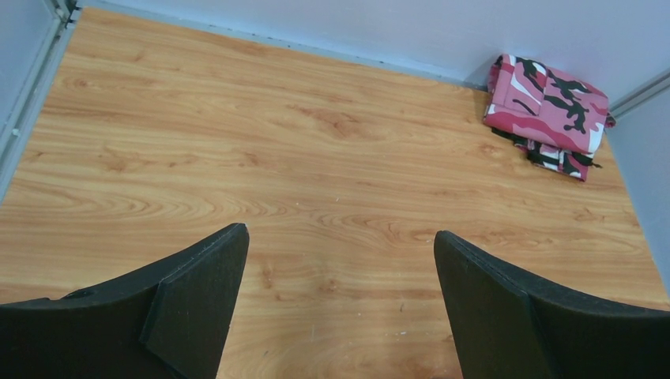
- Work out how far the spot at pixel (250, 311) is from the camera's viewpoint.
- The spot at pixel (250, 311) sits about 43.8 cm away.
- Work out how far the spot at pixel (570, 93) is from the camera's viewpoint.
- The spot at pixel (570, 93) sits about 69.3 cm away.
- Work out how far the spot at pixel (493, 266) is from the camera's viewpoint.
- The spot at pixel (493, 266) sits about 9.9 cm away.
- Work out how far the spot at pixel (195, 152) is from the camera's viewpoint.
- The spot at pixel (195, 152) sits about 50.0 cm away.
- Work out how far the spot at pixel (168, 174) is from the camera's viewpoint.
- The spot at pixel (168, 174) sits about 47.6 cm away.
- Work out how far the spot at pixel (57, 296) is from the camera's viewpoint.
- The spot at pixel (57, 296) sits about 38.6 cm away.
